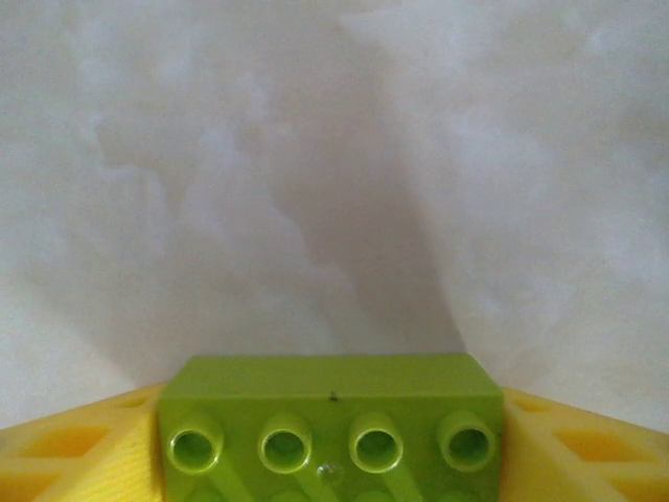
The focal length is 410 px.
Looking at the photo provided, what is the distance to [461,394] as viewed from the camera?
0.074 metres

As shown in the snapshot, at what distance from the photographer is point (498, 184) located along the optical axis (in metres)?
0.087

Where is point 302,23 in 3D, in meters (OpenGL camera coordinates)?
(-0.005, 0.047, -0.084)

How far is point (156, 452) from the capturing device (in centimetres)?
7.6

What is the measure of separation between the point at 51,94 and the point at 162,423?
0.236 ft

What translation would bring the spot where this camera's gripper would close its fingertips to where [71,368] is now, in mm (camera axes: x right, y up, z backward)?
(-61, 8, -1)

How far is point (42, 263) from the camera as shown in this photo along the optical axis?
92 mm

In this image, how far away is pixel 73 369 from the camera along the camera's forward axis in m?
0.095

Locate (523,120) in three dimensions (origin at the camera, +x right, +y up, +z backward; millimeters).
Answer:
(41, 28, -85)

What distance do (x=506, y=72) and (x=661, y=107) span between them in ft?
0.109

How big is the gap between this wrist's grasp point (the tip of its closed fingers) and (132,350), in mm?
47

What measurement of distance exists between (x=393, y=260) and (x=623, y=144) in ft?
0.177

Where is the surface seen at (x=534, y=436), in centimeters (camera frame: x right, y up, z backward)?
(3.4, -3.0, -6.8)

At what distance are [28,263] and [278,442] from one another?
0.069m

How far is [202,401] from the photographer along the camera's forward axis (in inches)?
2.91

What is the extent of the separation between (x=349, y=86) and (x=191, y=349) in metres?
0.067

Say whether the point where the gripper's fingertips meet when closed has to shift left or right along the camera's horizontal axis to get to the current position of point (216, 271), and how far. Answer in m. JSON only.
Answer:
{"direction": "left", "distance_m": 0.025}

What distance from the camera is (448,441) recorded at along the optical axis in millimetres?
71

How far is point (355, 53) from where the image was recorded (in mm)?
84

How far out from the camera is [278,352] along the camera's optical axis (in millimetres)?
93

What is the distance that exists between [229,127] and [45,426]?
0.214ft
